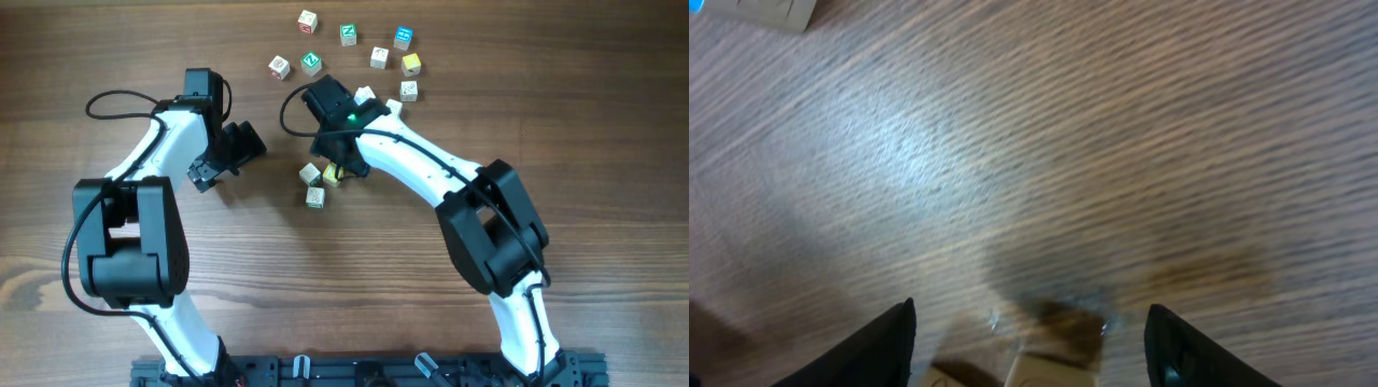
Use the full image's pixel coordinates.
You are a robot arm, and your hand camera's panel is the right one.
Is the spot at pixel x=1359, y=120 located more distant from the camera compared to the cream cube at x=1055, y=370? no
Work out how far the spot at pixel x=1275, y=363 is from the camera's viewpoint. 10.4 cm
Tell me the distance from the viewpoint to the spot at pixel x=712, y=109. 13.4 cm
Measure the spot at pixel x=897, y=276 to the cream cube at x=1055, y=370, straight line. 6.6 cm
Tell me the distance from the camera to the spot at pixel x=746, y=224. 14.3 cm
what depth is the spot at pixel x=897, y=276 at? 13.0 cm
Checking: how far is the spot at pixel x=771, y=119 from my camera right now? 12.8 cm
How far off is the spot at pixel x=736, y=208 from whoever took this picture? 14.2 cm
